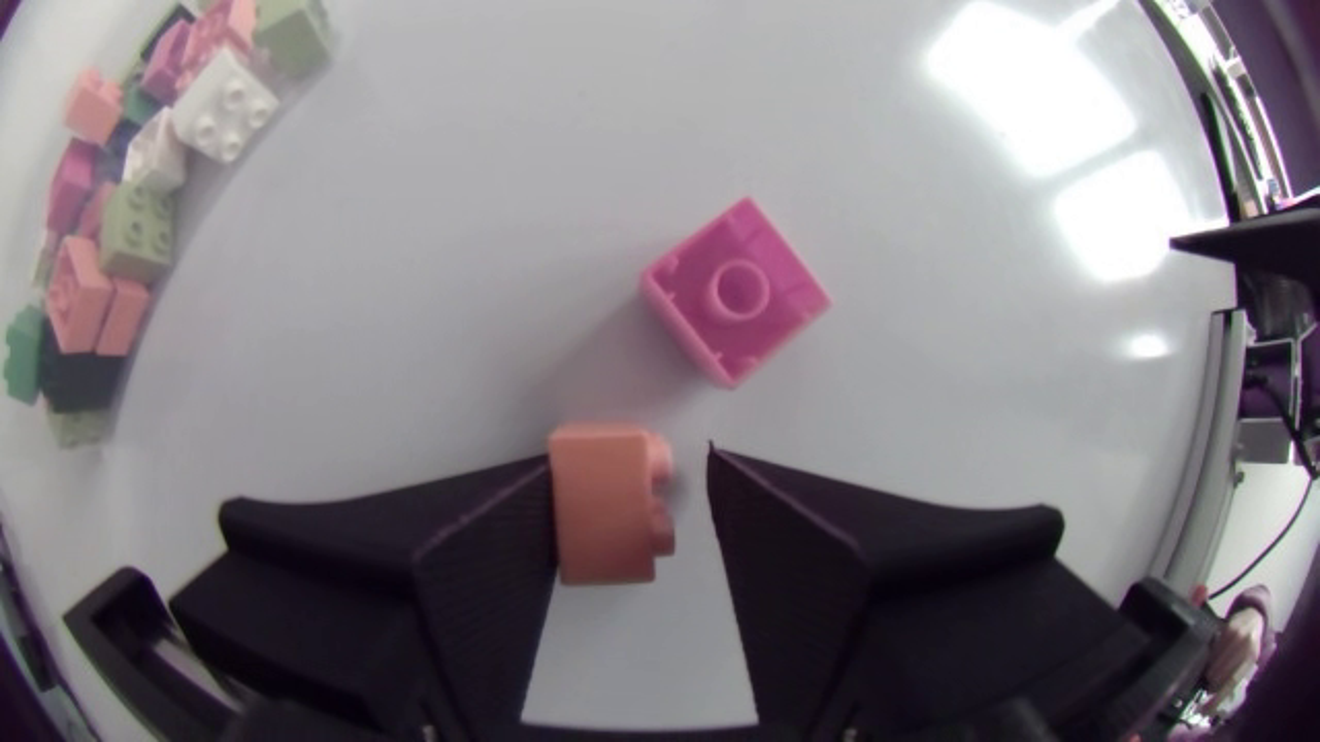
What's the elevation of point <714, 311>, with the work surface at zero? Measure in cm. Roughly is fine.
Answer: 2 cm
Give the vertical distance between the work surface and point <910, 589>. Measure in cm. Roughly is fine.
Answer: 8 cm
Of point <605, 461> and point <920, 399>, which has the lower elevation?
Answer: point <920, 399>
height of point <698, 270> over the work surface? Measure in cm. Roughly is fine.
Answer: 2 cm
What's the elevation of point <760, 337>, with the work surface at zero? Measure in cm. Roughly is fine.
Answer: 2 cm
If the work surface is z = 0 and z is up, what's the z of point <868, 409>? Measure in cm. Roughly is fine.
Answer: 0 cm
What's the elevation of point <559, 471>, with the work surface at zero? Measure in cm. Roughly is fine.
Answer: 3 cm
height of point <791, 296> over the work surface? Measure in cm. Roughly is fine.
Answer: 2 cm
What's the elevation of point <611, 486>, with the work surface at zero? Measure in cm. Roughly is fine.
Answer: 3 cm
